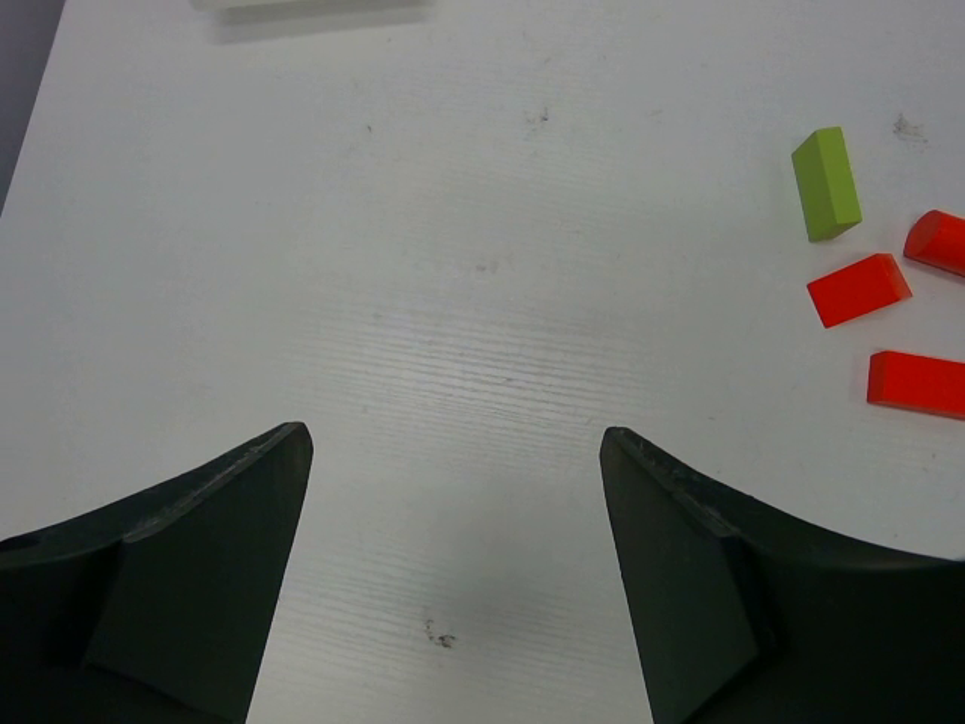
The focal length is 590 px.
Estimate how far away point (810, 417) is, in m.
0.290
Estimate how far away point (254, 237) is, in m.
0.316
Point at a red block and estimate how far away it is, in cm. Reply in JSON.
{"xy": [869, 285], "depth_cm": 28.3}
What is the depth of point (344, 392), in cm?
30.2
